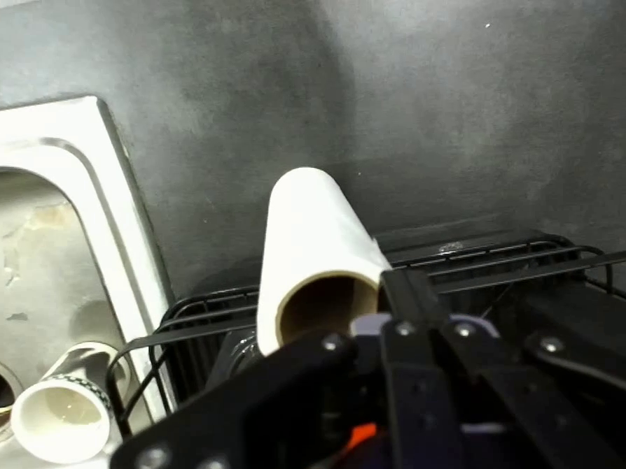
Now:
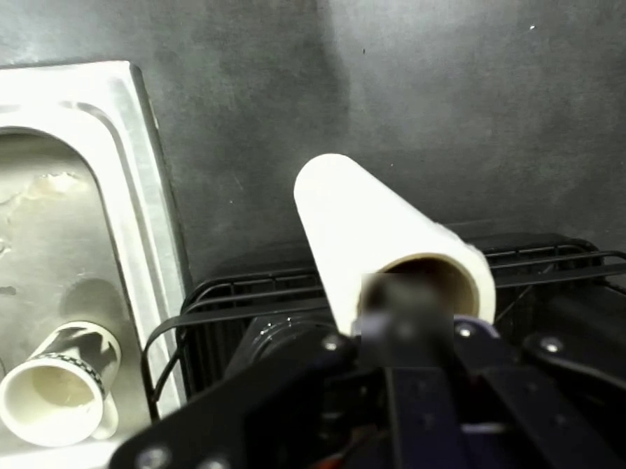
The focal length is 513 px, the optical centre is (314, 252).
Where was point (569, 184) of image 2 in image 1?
[545, 178]
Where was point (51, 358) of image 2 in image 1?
[58, 380]
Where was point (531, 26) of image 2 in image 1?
[486, 24]
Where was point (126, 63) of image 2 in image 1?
[92, 98]
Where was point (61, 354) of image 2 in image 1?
[68, 374]
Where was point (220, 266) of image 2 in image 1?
[201, 284]
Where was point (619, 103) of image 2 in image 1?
[589, 92]
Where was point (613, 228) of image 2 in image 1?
[597, 219]
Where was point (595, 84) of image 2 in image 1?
[561, 76]
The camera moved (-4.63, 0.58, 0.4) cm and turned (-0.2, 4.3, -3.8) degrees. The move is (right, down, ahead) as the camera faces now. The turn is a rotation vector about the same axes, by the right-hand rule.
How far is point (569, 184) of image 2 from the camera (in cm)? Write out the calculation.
In image 1: (545, 178)
Lens distortion: small
Without the rotation = (545, 178) rotated by (0.2, -4.3, 3.8) degrees = (505, 192)
Disparity in x = 505 - 569 = -64 px
Pixels from centre = 505 - 314 = 191 px
Depth = (focal length * move right - pixels from centre * move ahead) / disparity = (513 * (-4.63) - 191 * 0.4) / (-64) = (-2375.19 - 76.4) / (-64) = -2451.59 / (-64) = 38.3 cm
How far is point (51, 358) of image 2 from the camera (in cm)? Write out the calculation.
In image 1: (58, 380)
Lens distortion: small
Without the rotation = (58, 380) rotated by (0.2, -4.3, 3.8) degrees = (0, 364)
Disparity in x = 0 - 51 = -51 px
Pixels from centre = 0 - 314 = -314 px
Depth = (focal length * move right - pixels from centre * move ahead) / disparity = (513 * (-4.63) - (-314) * 0.4) / (-51) = (-2375.19 - (-125.6)) / (-51) = -2249.59 / (-51) = 44.1 cm
